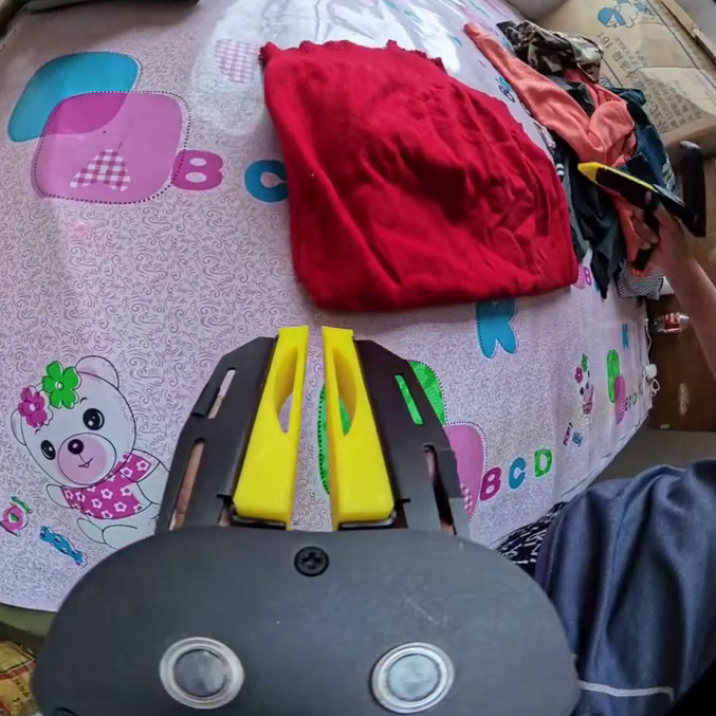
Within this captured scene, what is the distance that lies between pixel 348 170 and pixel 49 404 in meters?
0.295

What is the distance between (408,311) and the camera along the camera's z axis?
0.292 meters

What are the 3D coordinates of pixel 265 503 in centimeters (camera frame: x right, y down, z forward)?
(-2.0, 3.5, 6.3)

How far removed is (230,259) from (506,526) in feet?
1.590

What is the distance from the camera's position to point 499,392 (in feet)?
1.185

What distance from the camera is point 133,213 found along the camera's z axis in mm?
172

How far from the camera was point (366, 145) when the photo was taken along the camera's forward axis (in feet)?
0.677

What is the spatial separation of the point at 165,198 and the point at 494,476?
467 millimetres

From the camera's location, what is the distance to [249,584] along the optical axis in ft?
0.143

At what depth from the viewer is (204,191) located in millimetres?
200

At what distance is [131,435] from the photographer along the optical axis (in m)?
0.168

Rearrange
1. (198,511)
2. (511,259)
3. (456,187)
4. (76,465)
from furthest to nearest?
(511,259) → (456,187) → (76,465) → (198,511)

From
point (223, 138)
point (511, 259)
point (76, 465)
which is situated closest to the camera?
point (76, 465)

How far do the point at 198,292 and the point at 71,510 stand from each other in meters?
0.206

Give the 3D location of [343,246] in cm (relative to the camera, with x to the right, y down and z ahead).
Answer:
(-1.0, -8.4, 21.6)

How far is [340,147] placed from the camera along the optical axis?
0.650ft

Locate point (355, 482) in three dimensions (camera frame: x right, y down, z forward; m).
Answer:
(0.000, 0.031, 0.071)

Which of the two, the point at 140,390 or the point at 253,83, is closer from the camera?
the point at 140,390

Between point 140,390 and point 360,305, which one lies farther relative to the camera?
point 360,305

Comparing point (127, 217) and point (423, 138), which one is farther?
point (423, 138)

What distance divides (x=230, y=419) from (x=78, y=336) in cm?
17.7

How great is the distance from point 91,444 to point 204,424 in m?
0.167

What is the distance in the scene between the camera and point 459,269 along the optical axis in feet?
0.972
